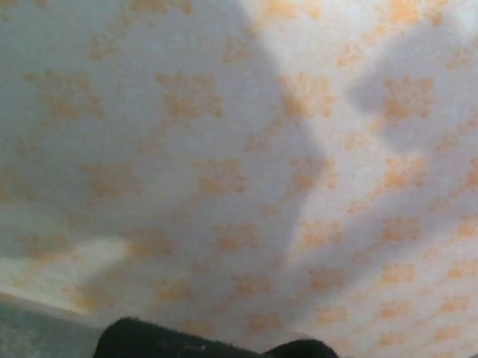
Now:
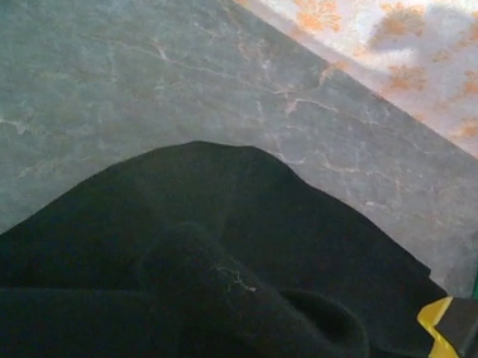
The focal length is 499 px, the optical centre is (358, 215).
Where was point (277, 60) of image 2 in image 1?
[49, 347]
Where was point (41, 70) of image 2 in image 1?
out of view
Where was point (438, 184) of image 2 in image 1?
out of view
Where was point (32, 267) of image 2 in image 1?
out of view
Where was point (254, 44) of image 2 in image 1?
[22, 339]
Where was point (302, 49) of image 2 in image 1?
[80, 327]
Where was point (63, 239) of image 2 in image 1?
out of view
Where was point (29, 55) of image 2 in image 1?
out of view
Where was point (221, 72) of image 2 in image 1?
out of view
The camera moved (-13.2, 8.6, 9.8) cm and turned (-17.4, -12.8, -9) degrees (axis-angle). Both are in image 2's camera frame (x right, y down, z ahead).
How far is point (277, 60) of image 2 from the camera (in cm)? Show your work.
In image 1: (49, 347)
Lens distortion: small
Without the rotation = (49, 347) rotated by (17.4, 12.8, 9) degrees = (187, 152)
Disparity in y = 152 − 60 = 92 px
Pixels from centre = 152 − 215 = -63 px
Depth = (focal length × move down − pixels from centre × move ahead) ÷ disparity = (499 × 8.6 − (-63) × 9.8) ÷ 92 = (4291.4 − (-617.4)) ÷ 92 = 4908.8 ÷ 92 = 53.4 cm
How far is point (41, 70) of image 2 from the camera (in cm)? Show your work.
In image 1: out of view, so can't triangulate
Depth ≈ 36.7 cm
